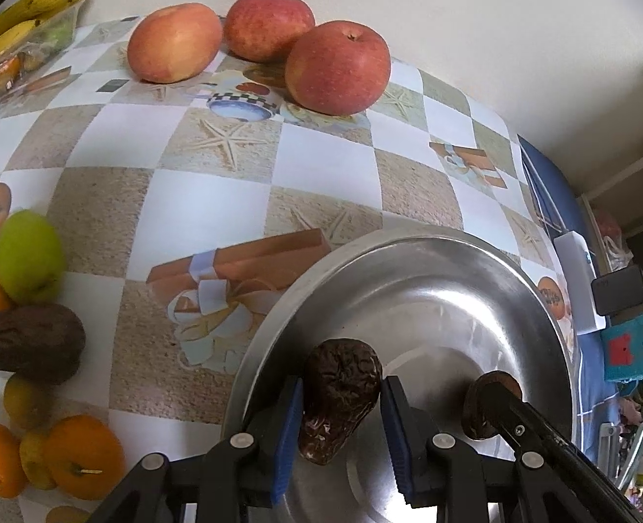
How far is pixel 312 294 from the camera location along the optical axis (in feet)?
0.37

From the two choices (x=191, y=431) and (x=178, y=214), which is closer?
(x=191, y=431)

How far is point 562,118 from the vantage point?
310mm

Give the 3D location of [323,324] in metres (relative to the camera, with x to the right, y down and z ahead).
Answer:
(0.001, 0.028, 0.132)

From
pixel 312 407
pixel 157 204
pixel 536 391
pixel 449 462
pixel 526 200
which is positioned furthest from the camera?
pixel 526 200

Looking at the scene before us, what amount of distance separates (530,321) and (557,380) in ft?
0.17

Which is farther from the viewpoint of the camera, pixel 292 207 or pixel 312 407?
pixel 292 207

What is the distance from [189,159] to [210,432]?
14.0 centimetres

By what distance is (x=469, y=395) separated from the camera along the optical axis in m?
0.14

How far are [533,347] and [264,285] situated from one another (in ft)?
0.60

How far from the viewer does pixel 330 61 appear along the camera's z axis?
6.51 inches

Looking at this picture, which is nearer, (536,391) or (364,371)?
(364,371)

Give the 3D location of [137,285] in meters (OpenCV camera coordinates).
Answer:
(-0.086, 0.008, 0.122)

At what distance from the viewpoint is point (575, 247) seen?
24.2cm

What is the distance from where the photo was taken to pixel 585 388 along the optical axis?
19.4 centimetres

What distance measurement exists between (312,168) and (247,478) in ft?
0.52

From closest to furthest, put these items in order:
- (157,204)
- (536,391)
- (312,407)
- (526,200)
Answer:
(312,407)
(157,204)
(536,391)
(526,200)

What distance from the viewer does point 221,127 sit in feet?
0.55

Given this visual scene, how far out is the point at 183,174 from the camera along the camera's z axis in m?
0.15

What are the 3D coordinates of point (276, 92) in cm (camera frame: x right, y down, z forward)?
(-3.6, -13.2, 20.7)

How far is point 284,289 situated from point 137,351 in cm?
7.6

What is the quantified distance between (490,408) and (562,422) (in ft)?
0.33

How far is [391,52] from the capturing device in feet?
0.95
